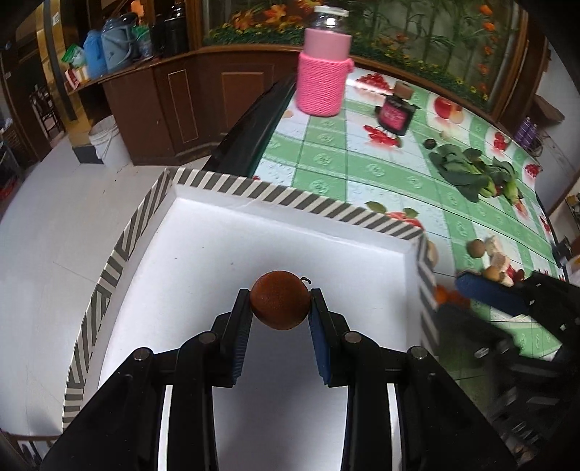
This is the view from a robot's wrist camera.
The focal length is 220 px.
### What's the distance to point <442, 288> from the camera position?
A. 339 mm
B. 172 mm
B.

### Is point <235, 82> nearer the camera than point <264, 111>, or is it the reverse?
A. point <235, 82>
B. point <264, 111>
B.

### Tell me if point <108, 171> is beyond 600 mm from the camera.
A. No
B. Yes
B.

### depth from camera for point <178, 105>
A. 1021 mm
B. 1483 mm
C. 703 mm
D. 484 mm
A.

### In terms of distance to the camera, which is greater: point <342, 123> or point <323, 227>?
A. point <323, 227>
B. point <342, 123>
B.

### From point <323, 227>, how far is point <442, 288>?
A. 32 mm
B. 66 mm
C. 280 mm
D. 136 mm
D.

